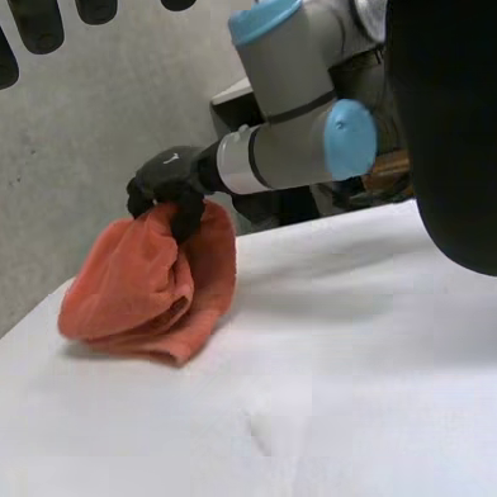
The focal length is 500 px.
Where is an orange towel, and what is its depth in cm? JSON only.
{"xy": [148, 297], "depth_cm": 52.6}
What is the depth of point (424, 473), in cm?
30.4
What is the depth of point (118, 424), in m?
0.463
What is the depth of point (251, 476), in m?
0.350
